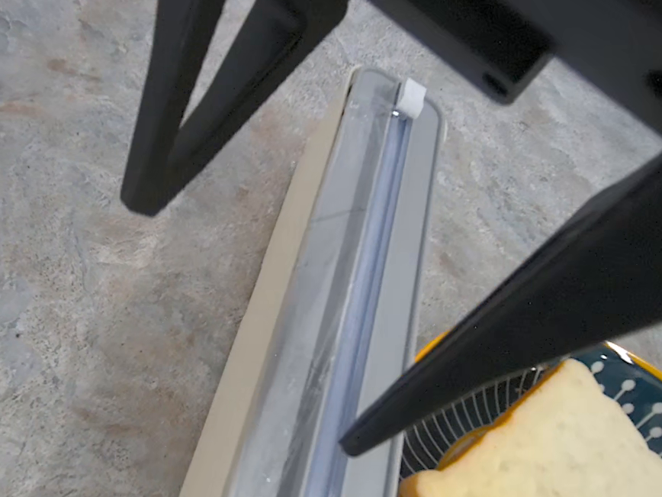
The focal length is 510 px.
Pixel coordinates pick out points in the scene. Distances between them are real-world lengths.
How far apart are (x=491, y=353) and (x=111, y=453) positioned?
14.0 centimetres

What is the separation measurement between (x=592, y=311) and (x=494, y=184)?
30.3cm

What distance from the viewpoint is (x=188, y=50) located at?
11.2 centimetres

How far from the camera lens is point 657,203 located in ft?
0.27

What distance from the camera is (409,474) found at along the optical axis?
0.20 m

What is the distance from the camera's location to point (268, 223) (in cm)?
27.2

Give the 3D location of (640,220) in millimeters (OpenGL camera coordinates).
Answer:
(41, 2, -85)

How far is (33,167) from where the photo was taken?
0.744ft

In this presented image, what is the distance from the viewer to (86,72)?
278 millimetres

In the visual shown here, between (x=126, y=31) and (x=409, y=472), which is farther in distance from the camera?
(x=126, y=31)

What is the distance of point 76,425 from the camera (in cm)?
16.9

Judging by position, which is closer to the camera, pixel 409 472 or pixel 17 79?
pixel 409 472

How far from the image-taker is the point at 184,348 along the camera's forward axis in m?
0.21

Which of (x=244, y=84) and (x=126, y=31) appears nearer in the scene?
(x=244, y=84)

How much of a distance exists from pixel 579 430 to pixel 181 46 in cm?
20.4

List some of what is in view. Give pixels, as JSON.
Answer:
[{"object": "cream dispenser box", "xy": [222, 430]}, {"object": "plastic wrap", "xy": [283, 430]}, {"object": "grey-blue cutter rail", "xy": [356, 318]}]

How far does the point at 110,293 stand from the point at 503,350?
0.17 metres

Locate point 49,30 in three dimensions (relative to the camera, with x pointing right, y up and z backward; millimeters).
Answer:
(-161, 117, -285)
